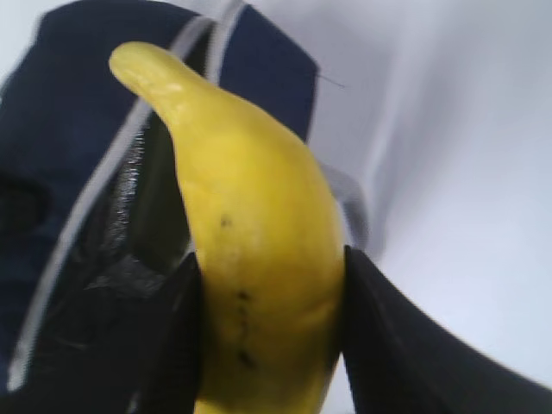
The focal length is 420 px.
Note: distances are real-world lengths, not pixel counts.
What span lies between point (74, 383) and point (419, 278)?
296 mm

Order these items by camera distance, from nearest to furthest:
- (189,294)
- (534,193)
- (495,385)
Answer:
1. (495,385)
2. (189,294)
3. (534,193)

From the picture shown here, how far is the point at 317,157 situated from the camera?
1.168ft

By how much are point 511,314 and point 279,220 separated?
272mm

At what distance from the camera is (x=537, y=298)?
29.1cm

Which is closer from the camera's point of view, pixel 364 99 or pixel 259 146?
pixel 259 146

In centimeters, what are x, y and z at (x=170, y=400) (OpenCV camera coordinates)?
(-1.9, 3.7, 7.5)

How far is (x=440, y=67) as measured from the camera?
318 millimetres

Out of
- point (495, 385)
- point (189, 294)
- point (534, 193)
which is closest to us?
point (495, 385)

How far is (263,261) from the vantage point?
0.093 m

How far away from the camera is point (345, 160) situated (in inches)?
13.61

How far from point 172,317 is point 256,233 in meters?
0.025

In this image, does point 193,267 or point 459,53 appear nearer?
point 193,267

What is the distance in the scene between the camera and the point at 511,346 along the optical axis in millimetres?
296

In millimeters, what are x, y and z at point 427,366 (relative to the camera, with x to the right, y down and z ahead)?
(23, 28, 67)

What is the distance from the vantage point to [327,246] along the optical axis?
0.098 m

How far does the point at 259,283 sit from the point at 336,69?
289 millimetres

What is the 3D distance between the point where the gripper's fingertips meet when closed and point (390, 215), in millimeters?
229

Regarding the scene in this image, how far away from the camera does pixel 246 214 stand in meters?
0.094

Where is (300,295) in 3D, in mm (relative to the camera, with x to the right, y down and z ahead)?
(5, 23, 95)

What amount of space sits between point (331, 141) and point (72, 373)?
0.995 feet

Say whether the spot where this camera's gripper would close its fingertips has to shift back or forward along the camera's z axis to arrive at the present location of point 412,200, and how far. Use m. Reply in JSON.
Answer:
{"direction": "forward", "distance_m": 0.204}

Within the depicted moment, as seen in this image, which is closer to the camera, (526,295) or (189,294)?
(189,294)

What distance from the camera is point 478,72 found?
30.8 centimetres

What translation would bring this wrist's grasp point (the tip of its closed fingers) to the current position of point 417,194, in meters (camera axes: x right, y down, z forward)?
(0.108, -0.023, 0.203)

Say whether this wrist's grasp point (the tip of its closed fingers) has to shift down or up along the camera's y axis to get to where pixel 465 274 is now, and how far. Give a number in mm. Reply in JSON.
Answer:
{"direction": "down", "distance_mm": 35}

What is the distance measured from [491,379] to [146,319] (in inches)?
2.39
